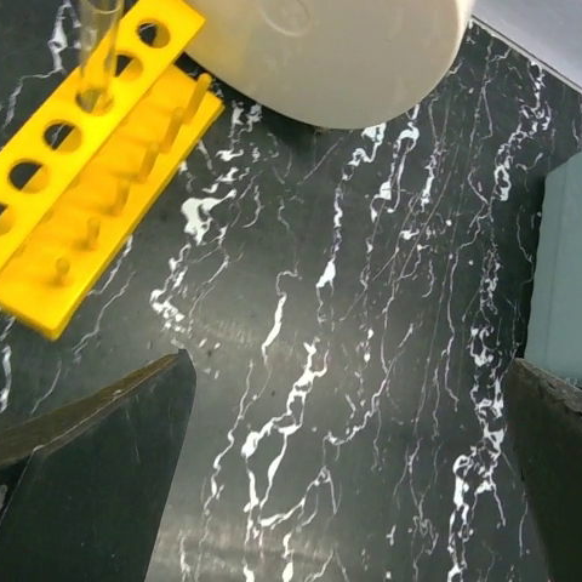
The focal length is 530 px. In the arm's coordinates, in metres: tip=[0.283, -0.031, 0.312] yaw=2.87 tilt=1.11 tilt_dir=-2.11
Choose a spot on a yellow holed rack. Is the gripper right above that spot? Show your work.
Yellow holed rack: at (46, 279)
Where the gripper would land: (170, 373)
Offset right in the picture ≈ -0.091 m
Offset up in the picture ≈ 0.064 m
Picture right, in the arm's axes = (cos(yaw), sin(yaw)) = (cos(2.87), sin(2.87)) = (-0.963, 0.268)
Picture up, in the arm's axes = (-sin(yaw), cos(yaw)) = (-0.268, -0.963)
Move = offset right × picture right + offset up × picture up = -0.091 × (-0.963, 0.268) + 0.064 × (-0.268, -0.963) = (0.070, -0.086) m
Goal = tip + move = (0.283, -0.031) + (0.070, -0.086) = (0.353, -0.117) m
Distance to move = √(0.070² + (-0.086)²) = 0.111 m
Lined up (within 0.02 m)? 0.111 ≥ 0.02, so no
